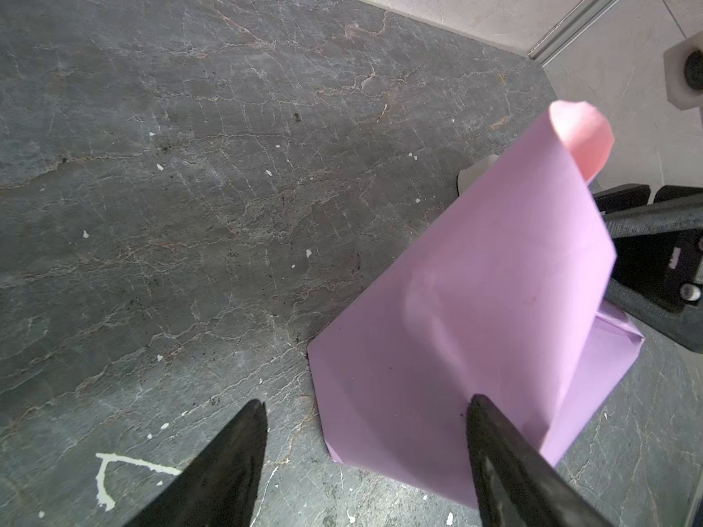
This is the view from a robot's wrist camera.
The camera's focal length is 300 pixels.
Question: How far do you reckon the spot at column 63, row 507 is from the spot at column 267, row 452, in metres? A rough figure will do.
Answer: About 0.09 metres

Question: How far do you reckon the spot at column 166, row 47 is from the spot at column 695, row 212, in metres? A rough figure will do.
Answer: About 0.34 metres

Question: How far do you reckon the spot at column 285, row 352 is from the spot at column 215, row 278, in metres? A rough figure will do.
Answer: About 0.07 metres

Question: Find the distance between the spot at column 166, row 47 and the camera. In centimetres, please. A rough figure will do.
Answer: About 23 centimetres

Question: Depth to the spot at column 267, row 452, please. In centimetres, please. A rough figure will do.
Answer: About 19 centimetres

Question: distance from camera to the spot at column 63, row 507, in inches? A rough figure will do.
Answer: About 6 inches

